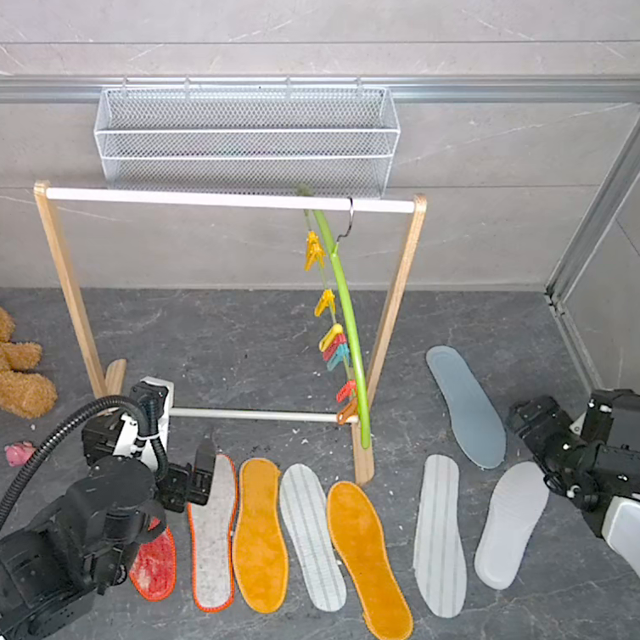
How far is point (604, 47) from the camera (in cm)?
90.8
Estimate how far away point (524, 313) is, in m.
1.210
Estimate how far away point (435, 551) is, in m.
0.897
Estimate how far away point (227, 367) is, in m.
1.115
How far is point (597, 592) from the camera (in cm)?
86.4
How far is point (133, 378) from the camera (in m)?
1.096
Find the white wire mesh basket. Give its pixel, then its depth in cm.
(311, 152), 95.5 cm
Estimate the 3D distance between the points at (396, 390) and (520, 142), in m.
0.462
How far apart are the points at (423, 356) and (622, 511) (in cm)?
54.0
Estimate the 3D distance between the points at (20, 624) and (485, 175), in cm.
98.4
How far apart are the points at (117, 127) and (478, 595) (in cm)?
85.6
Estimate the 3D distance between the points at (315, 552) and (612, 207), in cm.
79.4
